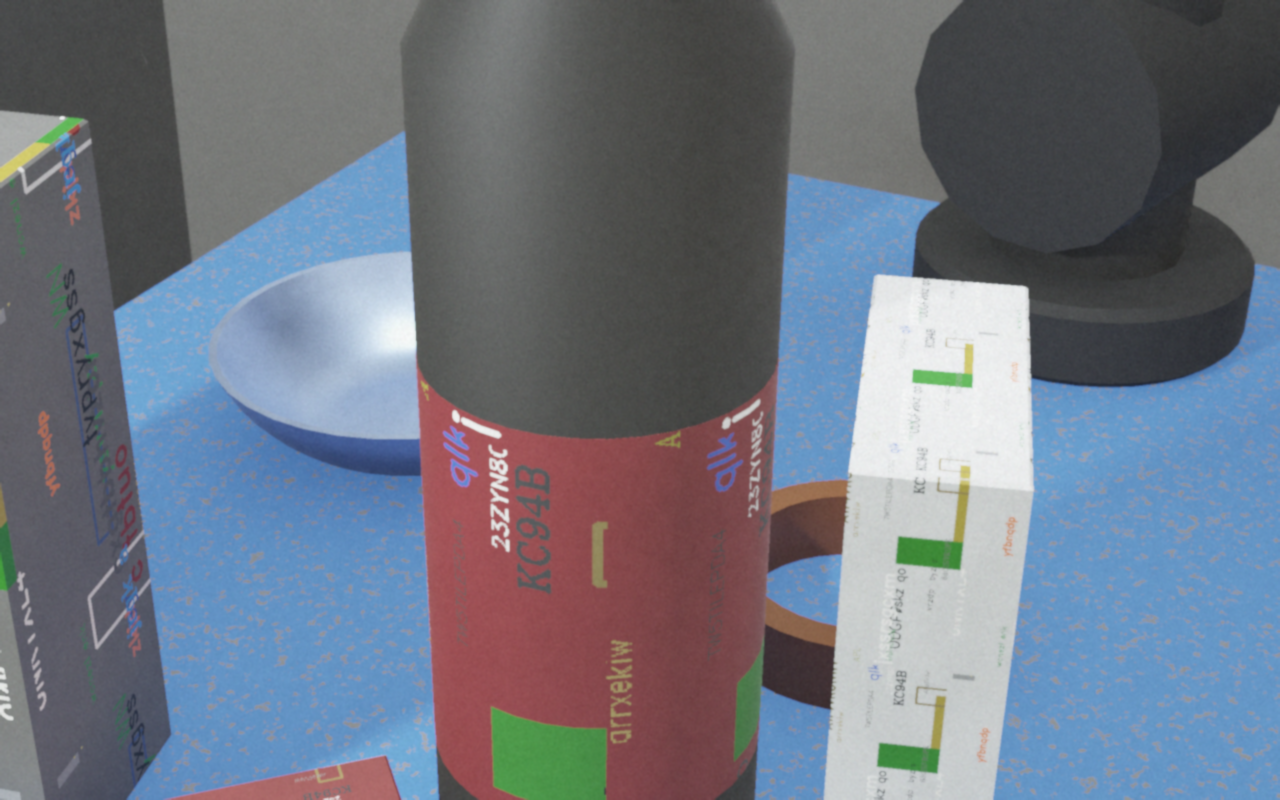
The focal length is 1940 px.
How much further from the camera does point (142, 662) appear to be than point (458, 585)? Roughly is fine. 8 cm.
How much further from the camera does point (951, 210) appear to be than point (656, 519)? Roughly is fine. 40 cm.
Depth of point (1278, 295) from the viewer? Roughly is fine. 85 cm.
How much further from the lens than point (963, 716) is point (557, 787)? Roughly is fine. 7 cm.
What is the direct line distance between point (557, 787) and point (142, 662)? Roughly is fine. 14 cm.
